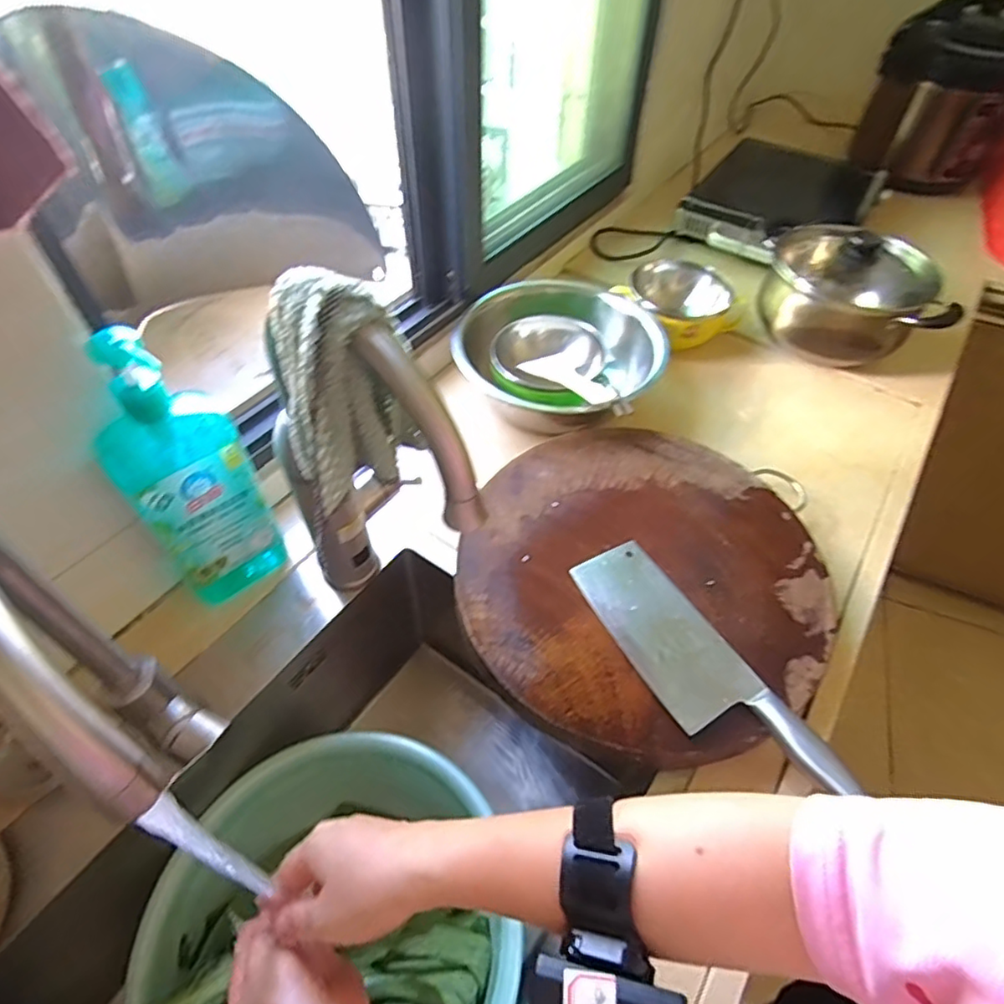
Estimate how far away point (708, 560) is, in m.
0.58
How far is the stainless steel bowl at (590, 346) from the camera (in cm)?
75.7
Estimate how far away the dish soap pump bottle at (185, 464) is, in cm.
52.1
